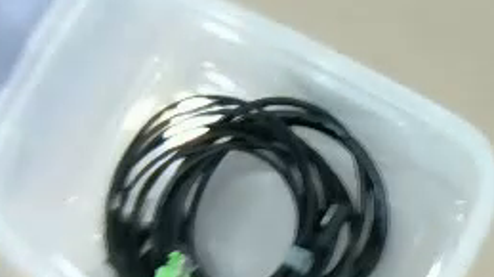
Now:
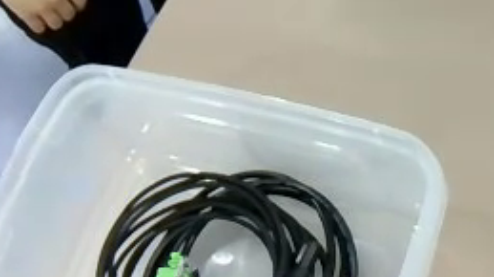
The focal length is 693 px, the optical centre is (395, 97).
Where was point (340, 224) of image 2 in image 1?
[375, 181]
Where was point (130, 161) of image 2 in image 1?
[159, 54]
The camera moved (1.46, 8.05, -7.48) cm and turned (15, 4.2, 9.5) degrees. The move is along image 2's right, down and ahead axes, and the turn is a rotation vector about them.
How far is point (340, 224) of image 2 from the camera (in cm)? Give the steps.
Same point in image 1: (375, 181)
Lens distortion: small
Corrected for the turn = (375, 181) rotated by (-15, -4.2, -9.5) degrees = (352, 383)
Parallax in y = 383 - 224 = 159 px
Pixels from centre = 383 - 97 = 286 px
Depth = (focal length * move down - pixels from centre * move ahead) / parallax = (693 * 8.05 - 286 * (-7.48)) / 159 = (5578.65 - (-2139.28)) / 159 = 7717.93 / 159 = 48.5 cm
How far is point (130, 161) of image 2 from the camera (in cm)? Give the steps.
Same point in image 1: (159, 54)
Lens distortion: too large to triangulate
Depth by eye ~ 57.8 cm
